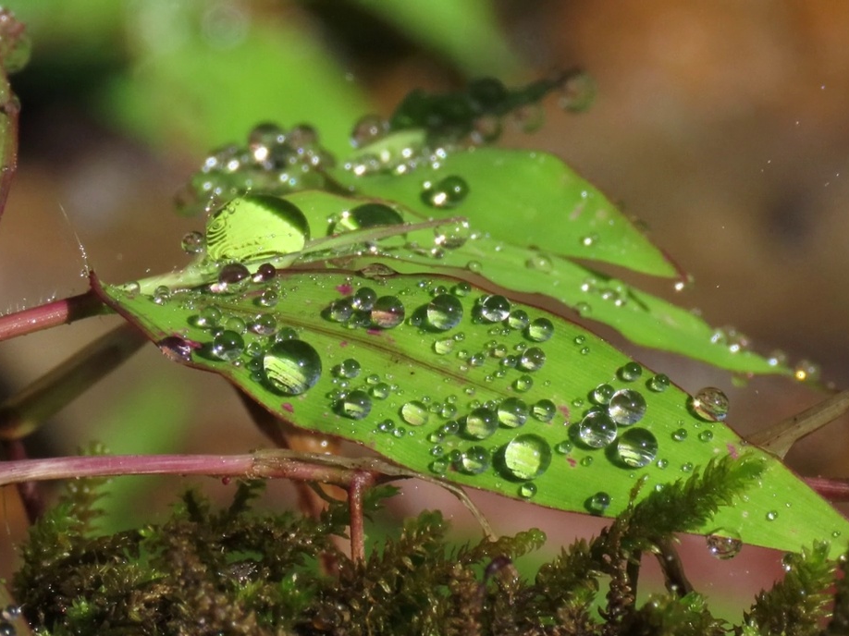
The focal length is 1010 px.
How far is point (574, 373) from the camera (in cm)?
5.6
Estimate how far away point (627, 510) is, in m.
0.05
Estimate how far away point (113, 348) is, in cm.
7.3
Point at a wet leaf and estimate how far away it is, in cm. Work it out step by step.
Pixel: (473, 393)
Edges: (105, 287), (845, 523)
Size in the image = √((845 - 105)² + (523 - 287)²) = 777 px
Real size ≈ 4.2 cm
Distance from the camera = focal length · real size / size in the image = 1010 · 4.2 / 777 = 5.5 cm
